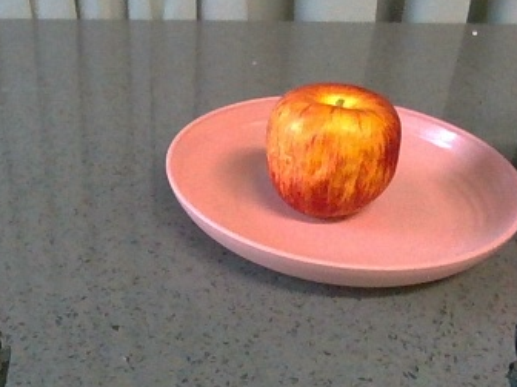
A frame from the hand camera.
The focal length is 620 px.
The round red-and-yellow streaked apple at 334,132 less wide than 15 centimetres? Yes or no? Yes
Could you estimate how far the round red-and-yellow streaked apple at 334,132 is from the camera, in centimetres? 29.3 centimetres
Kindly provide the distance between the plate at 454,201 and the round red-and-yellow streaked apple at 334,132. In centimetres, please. 10.0 centimetres
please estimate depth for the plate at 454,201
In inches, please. 13.5 inches
